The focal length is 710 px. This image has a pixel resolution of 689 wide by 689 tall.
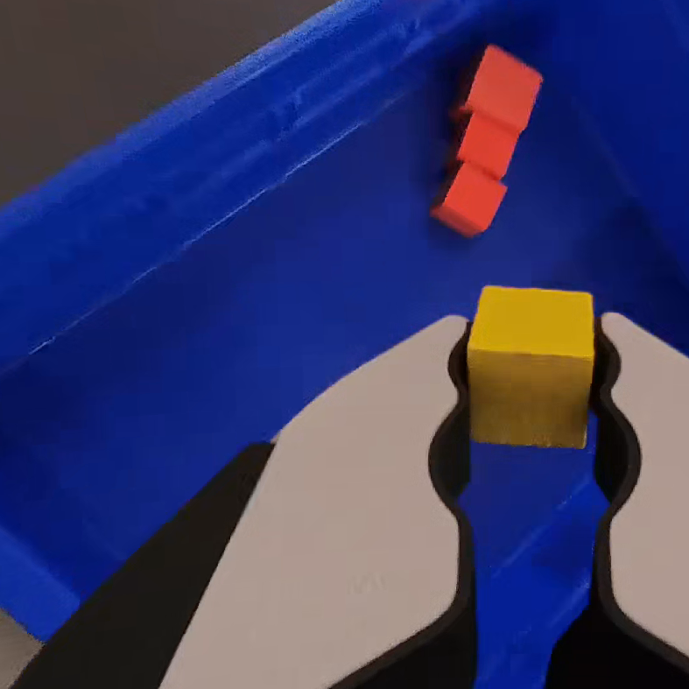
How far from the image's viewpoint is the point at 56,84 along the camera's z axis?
0.281m

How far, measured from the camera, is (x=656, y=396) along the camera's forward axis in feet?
0.310

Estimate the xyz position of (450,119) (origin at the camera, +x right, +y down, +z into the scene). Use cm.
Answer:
(4.8, -9.5, 30.1)

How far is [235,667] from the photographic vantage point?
0.070 meters

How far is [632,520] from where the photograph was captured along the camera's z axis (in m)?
0.076

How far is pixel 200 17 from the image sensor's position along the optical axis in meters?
0.289

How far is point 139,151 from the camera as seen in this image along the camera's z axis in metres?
0.185

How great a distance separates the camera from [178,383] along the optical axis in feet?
0.931

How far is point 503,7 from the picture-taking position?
275 millimetres

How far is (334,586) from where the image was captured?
0.076m
